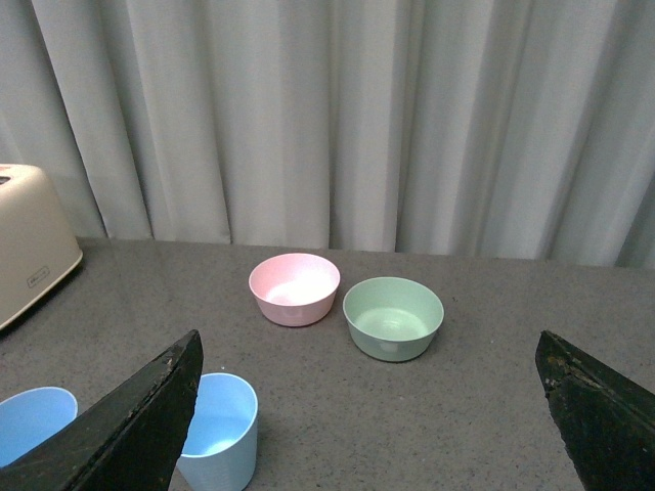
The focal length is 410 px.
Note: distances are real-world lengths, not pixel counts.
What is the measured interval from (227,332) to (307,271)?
5.68 inches

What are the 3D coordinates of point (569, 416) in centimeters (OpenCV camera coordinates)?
(5.2, 3.6, 8.7)

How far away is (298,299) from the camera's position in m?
0.57

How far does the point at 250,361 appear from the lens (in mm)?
469

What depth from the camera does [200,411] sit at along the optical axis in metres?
0.35

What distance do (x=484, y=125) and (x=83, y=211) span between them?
2.190ft

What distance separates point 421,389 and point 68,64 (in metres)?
0.61

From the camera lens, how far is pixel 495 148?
2.048ft

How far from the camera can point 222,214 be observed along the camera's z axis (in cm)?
68.1

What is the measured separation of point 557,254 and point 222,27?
633 mm

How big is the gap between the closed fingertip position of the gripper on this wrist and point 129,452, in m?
0.05

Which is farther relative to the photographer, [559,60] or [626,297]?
[626,297]

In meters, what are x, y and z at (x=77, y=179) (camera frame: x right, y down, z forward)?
(-0.412, -0.116, 0.663)

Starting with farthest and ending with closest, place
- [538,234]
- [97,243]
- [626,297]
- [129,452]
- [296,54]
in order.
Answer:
[97,243] > [538,234] > [626,297] > [296,54] > [129,452]

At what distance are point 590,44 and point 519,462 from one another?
49.7cm

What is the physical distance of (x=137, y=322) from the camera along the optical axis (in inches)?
20.89

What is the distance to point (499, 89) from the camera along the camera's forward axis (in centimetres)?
57.3

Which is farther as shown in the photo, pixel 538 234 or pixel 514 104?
pixel 538 234

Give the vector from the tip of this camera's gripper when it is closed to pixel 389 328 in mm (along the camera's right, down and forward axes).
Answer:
(69, 76, 411)

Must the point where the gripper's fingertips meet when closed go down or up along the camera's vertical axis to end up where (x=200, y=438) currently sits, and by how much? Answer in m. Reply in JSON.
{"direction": "down", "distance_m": 0.146}

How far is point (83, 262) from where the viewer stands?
25.77 inches

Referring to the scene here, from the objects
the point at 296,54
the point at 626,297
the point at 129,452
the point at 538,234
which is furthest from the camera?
the point at 538,234

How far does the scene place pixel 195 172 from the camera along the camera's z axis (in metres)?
0.63

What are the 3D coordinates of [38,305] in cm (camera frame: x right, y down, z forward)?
(-40.4, 7.7, 56.3)

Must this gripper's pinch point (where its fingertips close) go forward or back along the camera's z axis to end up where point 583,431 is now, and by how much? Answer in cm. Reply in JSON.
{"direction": "back", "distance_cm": 1.7}

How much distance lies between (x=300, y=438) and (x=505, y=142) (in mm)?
512

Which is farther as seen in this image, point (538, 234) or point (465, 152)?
point (538, 234)
